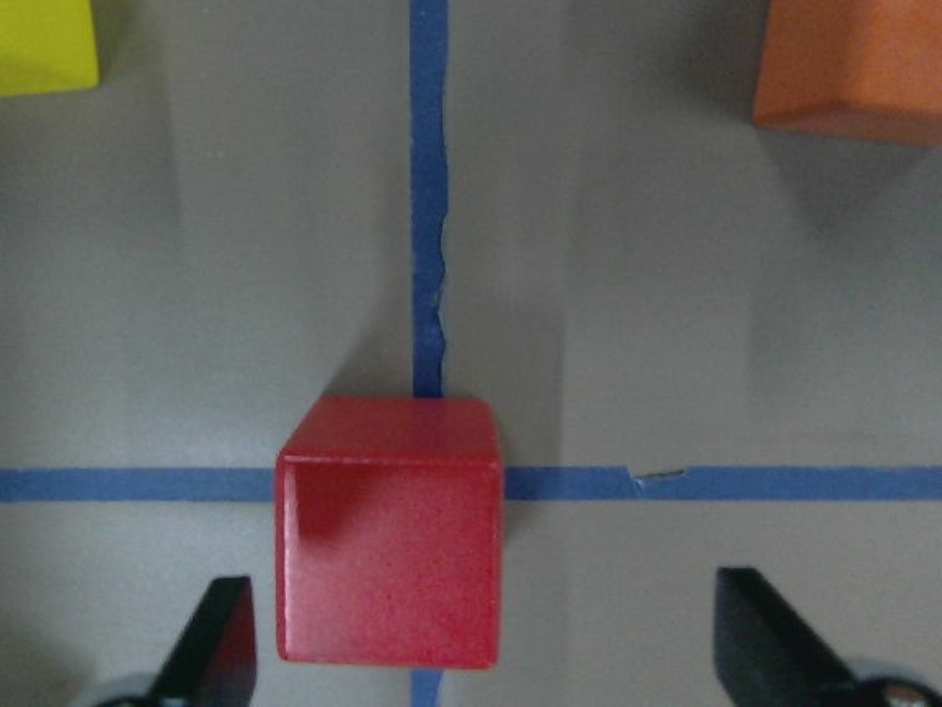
Input: Tell me how to nudge the arm so it's aiming right at the red block at (389, 502). Roughly is fine. Write numbers in words.
Output: left two centimetres, up two centimetres
Input: Along the viewing direction, how far away is the red block at (389, 502)? Roughly is fine. Write numbers in words.
Output: sixteen centimetres
